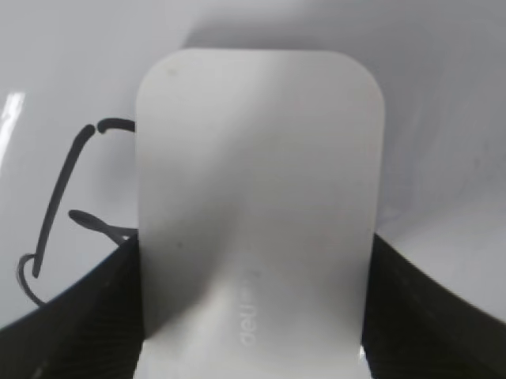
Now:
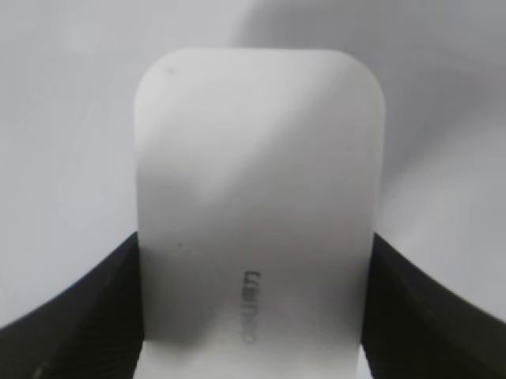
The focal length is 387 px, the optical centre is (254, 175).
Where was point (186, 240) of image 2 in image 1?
moved
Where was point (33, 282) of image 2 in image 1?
out of view
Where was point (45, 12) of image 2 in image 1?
out of view
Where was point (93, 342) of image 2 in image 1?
on the gripper
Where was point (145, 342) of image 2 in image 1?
moved
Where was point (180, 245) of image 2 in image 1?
moved
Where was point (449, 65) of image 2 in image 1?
[226, 35]
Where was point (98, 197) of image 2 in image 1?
out of view
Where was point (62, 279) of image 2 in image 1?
out of view
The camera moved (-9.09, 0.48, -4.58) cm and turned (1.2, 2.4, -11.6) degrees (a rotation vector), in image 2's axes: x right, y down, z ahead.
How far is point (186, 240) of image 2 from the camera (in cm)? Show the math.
In image 1: it moved, so can't triangulate
Depth ≈ 9.9 cm
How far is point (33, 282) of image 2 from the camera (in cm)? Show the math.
In image 1: out of view, so can't triangulate
Depth ≈ 22.4 cm
